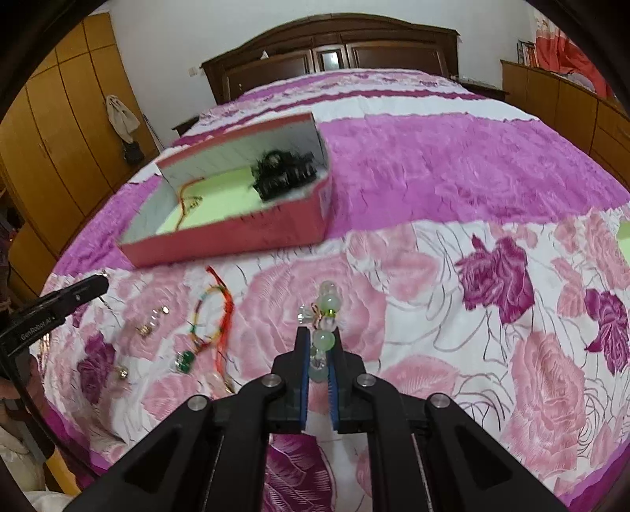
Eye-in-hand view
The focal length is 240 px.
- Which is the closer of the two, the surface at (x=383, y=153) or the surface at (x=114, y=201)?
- the surface at (x=383, y=153)
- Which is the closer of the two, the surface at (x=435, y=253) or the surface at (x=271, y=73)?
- the surface at (x=435, y=253)
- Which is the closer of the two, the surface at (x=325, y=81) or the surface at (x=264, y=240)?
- the surface at (x=264, y=240)
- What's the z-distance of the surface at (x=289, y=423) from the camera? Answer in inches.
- approximately 2.4 in
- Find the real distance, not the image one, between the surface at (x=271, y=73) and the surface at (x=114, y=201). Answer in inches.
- approximately 59.9 in
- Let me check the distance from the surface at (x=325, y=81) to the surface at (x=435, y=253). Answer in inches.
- approximately 52.2 in
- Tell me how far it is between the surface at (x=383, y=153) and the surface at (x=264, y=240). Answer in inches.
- approximately 8.1 in
